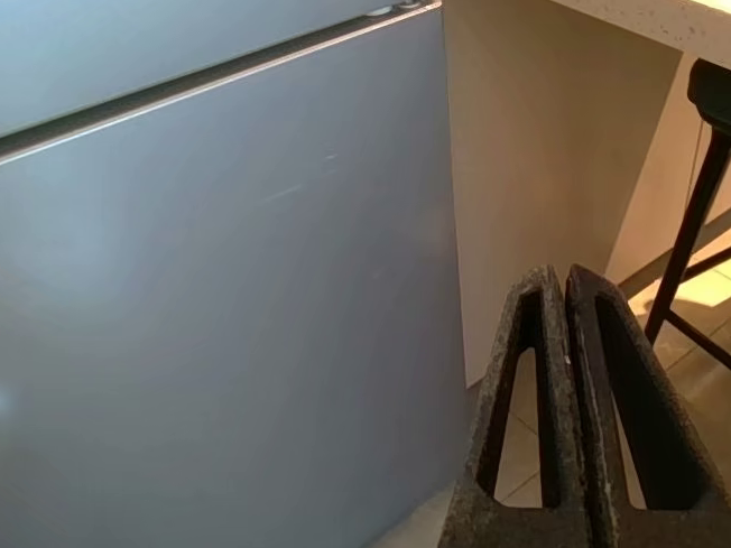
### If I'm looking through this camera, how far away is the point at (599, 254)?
Looks like 136.9 centimeters.

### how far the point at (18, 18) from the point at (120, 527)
~51.8 centimeters

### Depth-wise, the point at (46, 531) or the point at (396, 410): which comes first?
Going with the point at (46, 531).

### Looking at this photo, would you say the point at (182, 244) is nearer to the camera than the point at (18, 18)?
No

